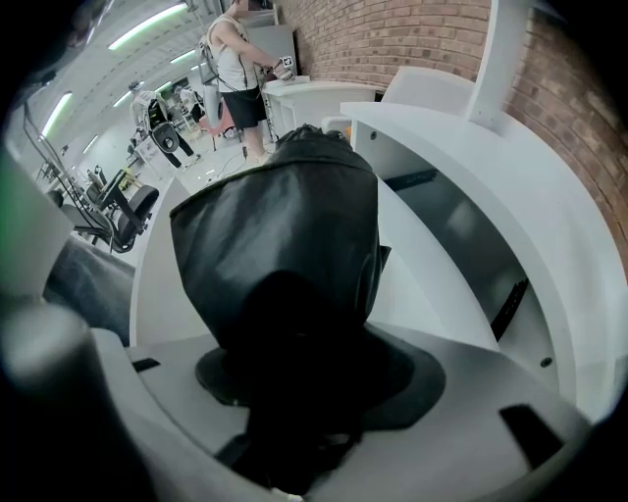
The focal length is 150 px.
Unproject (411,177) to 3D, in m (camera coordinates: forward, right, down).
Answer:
(0.305, 0.223, -0.175)

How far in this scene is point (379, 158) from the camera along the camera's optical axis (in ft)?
0.765

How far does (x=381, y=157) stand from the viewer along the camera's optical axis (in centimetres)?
23.2

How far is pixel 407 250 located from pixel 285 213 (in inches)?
8.41

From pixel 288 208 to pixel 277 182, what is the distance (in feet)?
0.055

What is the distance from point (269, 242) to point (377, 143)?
24.9cm

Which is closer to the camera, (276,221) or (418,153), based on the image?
(276,221)

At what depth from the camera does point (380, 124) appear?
4.63 inches

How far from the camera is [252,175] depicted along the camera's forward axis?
0.075 metres

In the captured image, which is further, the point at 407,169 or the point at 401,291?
the point at 407,169

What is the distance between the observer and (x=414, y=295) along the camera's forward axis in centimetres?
19.2

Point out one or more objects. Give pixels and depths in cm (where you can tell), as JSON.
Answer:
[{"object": "white drawer", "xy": [529, 246]}, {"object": "black folded umbrella", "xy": [280, 215], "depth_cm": 7.5}]

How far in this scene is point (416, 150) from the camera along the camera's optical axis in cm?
9.8

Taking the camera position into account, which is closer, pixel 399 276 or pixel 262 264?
pixel 262 264

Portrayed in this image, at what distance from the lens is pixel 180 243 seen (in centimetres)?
6.8

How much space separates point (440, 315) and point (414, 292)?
52mm

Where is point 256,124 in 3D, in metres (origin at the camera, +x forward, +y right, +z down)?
(0.975, -0.527, -1.064)

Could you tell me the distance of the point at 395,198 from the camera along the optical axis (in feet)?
0.703
